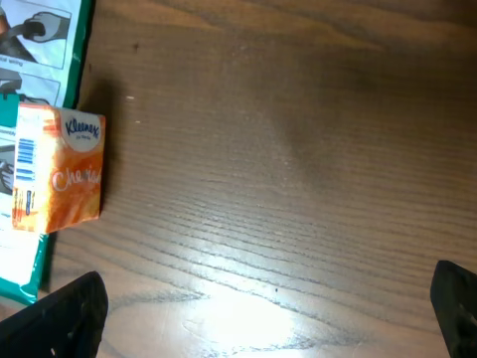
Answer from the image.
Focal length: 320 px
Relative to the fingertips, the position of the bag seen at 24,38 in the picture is higher.
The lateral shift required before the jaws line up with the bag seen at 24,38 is 6.4 inches to the left.
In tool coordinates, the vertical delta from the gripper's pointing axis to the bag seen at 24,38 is 2.6 inches up.
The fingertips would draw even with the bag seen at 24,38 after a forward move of 6.5 inches.
